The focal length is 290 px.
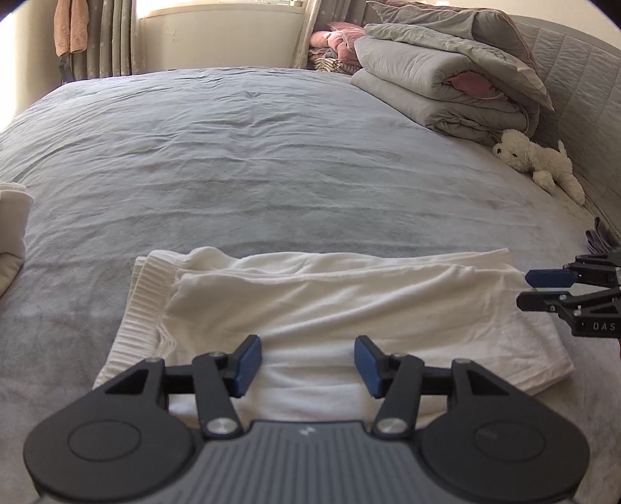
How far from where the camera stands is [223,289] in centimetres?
16.2

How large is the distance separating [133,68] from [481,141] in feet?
7.683

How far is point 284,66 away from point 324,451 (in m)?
2.524

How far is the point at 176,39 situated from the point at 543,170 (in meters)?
2.479

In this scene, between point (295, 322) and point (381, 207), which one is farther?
point (381, 207)

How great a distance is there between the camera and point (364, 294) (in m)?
0.182

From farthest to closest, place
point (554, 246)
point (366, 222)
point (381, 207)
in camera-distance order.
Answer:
point (554, 246), point (381, 207), point (366, 222)

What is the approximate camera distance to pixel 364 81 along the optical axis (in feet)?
3.004

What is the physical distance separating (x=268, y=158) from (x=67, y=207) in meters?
0.266

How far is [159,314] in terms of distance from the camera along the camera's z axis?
14.6 cm

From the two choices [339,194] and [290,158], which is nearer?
[339,194]

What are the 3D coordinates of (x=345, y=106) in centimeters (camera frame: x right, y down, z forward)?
(10.5, -45.0, 68.6)

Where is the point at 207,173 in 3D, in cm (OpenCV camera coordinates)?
(-11.7, -11.8, 31.6)

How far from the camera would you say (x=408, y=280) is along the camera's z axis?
0.187m

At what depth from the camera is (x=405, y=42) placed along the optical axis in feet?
2.362

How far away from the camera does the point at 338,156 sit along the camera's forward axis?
40.4 cm

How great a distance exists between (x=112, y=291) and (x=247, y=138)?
327mm

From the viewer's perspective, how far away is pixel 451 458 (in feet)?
0.147

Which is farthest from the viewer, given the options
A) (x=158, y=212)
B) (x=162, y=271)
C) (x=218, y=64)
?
(x=218, y=64)

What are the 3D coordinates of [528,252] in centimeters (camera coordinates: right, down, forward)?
(31.4, -2.9, 32.0)

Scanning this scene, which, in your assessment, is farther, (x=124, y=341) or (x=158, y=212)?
(x=158, y=212)

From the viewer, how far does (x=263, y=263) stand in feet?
0.699

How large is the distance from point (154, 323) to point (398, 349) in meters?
0.138
